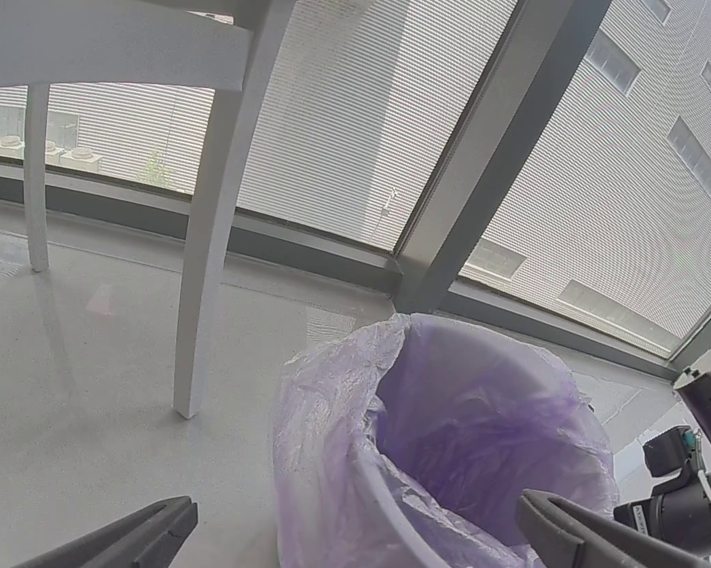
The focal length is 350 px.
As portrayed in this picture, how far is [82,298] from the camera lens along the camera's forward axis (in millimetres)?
436

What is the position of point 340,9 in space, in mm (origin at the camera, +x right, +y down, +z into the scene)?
(-24, -481, 535)

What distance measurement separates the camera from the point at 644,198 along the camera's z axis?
0.800 m

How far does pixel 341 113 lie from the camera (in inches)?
25.11

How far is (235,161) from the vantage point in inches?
8.98

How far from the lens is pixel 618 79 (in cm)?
62.4

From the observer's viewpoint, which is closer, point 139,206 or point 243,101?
point 243,101

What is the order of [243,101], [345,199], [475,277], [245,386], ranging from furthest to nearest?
[475,277] > [345,199] > [245,386] > [243,101]

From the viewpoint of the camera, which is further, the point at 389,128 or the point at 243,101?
the point at 389,128

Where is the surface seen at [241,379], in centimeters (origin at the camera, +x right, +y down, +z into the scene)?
(-15.3, 12.7, 44.7)

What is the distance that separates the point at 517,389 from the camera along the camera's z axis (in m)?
0.256

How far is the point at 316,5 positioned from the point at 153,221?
48.4 cm

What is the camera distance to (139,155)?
2.014 feet

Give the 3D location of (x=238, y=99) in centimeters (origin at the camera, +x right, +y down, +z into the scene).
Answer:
(-7.1, -11.5, 20.1)

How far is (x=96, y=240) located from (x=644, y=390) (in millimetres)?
1621

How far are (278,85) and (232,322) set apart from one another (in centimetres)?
43.0

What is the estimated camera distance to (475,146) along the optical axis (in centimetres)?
59.9

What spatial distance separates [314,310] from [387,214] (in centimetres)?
27.6

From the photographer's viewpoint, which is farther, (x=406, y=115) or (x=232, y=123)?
(x=406, y=115)

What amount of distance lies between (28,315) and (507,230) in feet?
3.089

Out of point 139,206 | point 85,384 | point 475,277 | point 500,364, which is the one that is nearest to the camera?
point 500,364

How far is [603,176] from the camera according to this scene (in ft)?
2.477

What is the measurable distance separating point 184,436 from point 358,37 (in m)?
0.677
